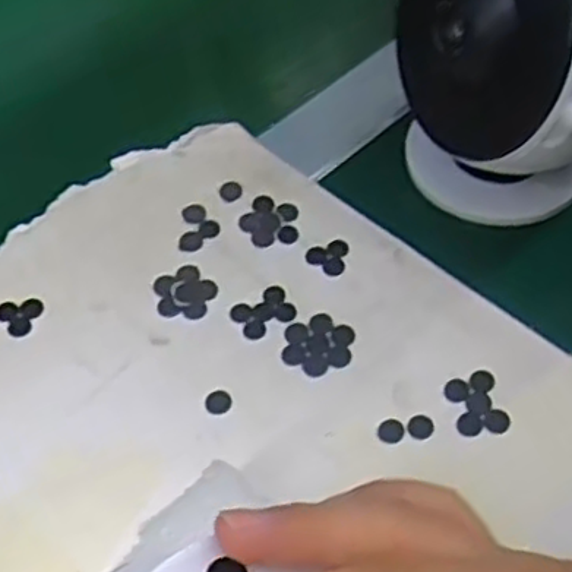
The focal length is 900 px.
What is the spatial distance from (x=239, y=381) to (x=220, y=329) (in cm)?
2.7

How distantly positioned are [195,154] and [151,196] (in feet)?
0.10

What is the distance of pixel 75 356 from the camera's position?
0.38 m

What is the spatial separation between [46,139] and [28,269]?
0.90 m

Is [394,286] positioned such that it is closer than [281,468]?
No

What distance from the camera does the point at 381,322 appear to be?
378mm

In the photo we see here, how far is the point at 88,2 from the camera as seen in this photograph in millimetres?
1188

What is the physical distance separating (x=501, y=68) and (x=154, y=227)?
165 millimetres

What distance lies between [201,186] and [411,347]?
12.7cm

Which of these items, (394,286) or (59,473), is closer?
(59,473)

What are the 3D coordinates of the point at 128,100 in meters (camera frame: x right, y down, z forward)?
(-0.199, -0.234, 1.233)

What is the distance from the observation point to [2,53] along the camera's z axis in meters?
1.23

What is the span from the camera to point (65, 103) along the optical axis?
4.098ft

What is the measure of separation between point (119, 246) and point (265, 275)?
0.221 feet

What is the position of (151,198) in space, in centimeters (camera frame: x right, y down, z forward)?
(-6.0, -3.8, 42.8)

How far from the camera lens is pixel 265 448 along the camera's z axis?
1.141 ft

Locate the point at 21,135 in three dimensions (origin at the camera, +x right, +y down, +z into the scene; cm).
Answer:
(-34.4, -19.2, 126.8)

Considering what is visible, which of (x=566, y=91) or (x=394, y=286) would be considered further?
(x=394, y=286)

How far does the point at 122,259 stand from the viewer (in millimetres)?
410

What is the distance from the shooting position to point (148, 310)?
1.289 ft

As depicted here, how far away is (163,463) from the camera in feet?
1.14
